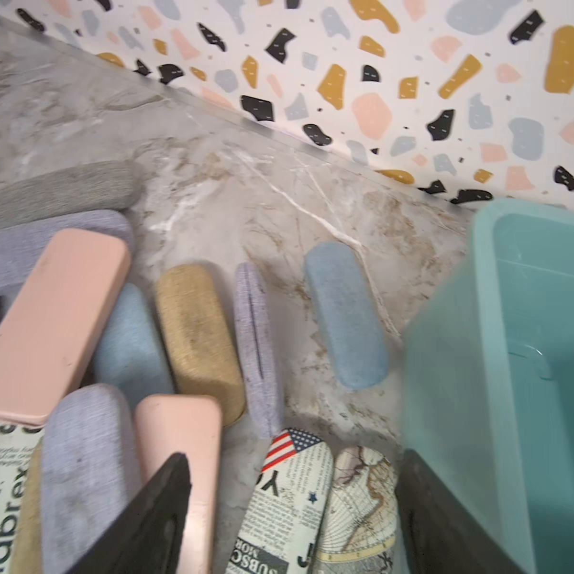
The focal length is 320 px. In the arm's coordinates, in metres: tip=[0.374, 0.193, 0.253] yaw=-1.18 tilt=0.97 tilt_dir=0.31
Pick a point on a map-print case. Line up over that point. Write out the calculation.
Map-print case: at (359, 497)
Going straight down, the gripper lands at: (266, 474)
Gap right in the image ≈ 0.078 m
Gap up in the image ≈ -0.015 m
Image right, in the arm's axes = (cos(yaw), sin(yaw)) = (cos(-1.18), sin(-1.18)) = (0.381, -0.925)
Image up, in the arm's axes = (-sin(yaw), cos(yaw)) = (0.925, 0.381)
Move = gap right * image right + gap up * image up = 0.078 * (0.381, -0.925) + (-0.015) * (0.925, 0.381) = (0.016, -0.078) m
Target = tip + move = (0.374, 0.193) + (0.016, -0.078) = (0.390, 0.115) m
Distance to move = sqrt(0.016^2 + (-0.078)^2) = 0.080 m
Lined up before moving (within 0.02 m)? 0.080 >= 0.02, so no
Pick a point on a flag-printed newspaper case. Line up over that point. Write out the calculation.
Flag-printed newspaper case: at (289, 502)
Going straight down, the gripper lands at: (266, 474)
Gap right in the image ≈ 0.019 m
Gap up in the image ≈ -0.019 m
Image right, in the arm's axes = (cos(yaw), sin(yaw)) = (cos(-1.18), sin(-1.18)) = (0.381, -0.925)
Image up, in the arm's axes = (-sin(yaw), cos(yaw)) = (0.925, 0.381)
Move = gap right * image right + gap up * image up = 0.019 * (0.381, -0.925) + (-0.019) * (0.925, 0.381) = (-0.010, -0.025) m
Target = tip + move = (0.374, 0.193) + (-0.010, -0.025) = (0.364, 0.168) m
Distance to move = sqrt((-0.010)^2 + (-0.025)^2) = 0.027 m
Lined up before moving (within 0.02 m)? 0.027 >= 0.02, so no
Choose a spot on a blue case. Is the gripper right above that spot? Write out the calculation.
Blue case: at (344, 317)
Going straight down, the gripper lands at: (266, 474)
Gap right in the image ≈ 0.072 m
Gap up in the image ≈ 0.133 m
Image right, in the arm's axes = (cos(yaw), sin(yaw)) = (cos(-1.18), sin(-1.18)) = (0.381, -0.925)
Image up, in the arm's axes = (-sin(yaw), cos(yaw)) = (0.925, 0.381)
Move = gap right * image right + gap up * image up = 0.072 * (0.381, -0.925) + 0.133 * (0.925, 0.381) = (0.150, -0.016) m
Target = tip + move = (0.374, 0.193) + (0.150, -0.016) = (0.524, 0.177) m
Distance to move = sqrt(0.150^2 + (-0.016)^2) = 0.151 m
Lined up (within 0.02 m)? 0.151 >= 0.02, so no
